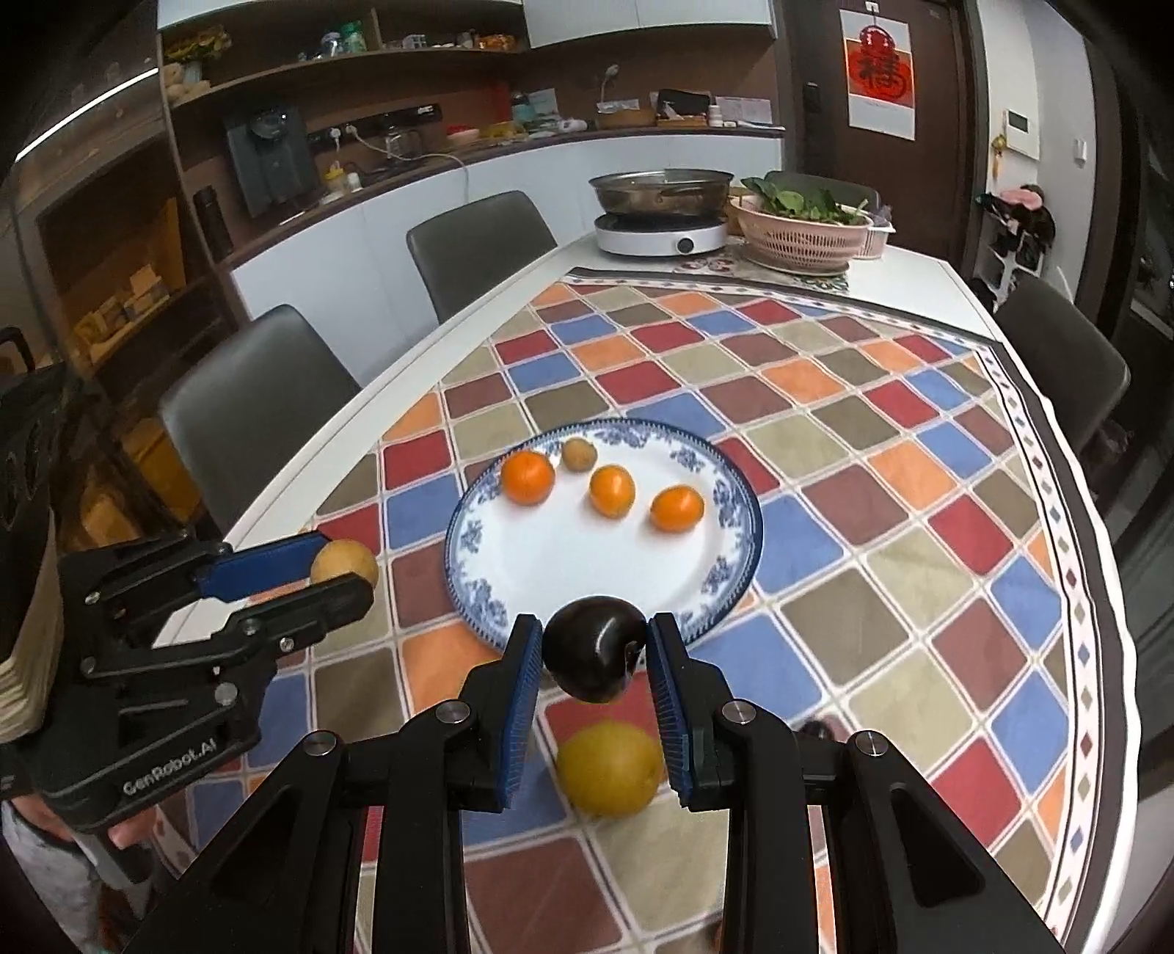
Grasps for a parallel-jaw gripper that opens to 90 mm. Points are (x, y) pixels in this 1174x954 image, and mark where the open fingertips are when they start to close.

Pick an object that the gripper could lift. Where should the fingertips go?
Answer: [[577, 507], [650, 497]]

